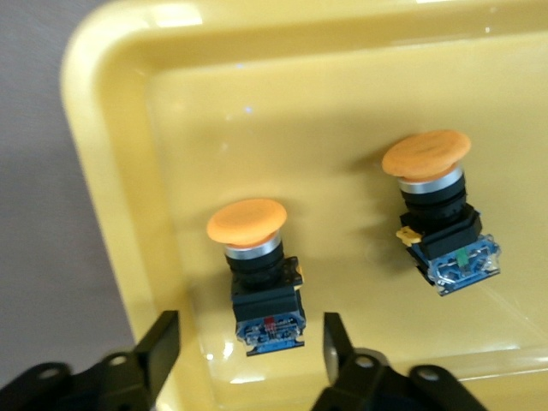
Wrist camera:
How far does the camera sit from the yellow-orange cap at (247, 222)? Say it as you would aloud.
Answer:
sixteen centimetres
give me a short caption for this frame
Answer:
A black gripper over a yellow tray holding two orange push-button switches.
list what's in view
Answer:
Two orange mushroom-head push buttons, a yellow tray, a grey surface and two black gripper fingers.
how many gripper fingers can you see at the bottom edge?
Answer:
two
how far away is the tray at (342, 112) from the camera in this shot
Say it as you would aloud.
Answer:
seventeen centimetres
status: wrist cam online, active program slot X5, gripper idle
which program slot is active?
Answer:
The active program slot is X5.
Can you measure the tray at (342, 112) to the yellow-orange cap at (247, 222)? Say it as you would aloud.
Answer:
seven centimetres
